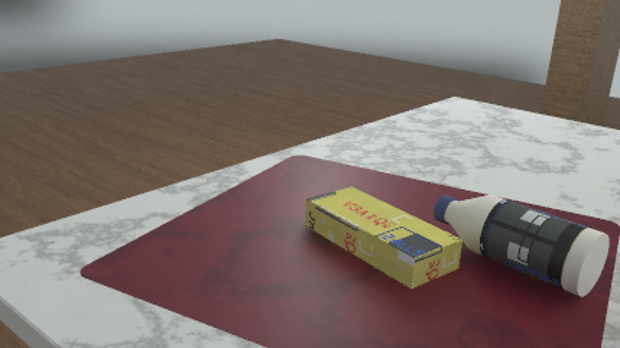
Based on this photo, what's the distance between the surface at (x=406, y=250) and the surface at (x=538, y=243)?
about 123 millimeters
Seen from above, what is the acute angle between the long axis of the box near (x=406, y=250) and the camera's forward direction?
about 38 deg
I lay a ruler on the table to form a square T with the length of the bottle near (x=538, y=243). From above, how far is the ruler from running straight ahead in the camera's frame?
about 46 deg
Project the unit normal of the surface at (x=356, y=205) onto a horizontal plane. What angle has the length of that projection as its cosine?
about 90 deg
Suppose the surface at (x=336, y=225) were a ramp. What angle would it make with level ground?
about 89 deg
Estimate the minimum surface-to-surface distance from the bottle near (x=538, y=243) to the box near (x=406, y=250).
about 20 millimeters
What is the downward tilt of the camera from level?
about 21 deg
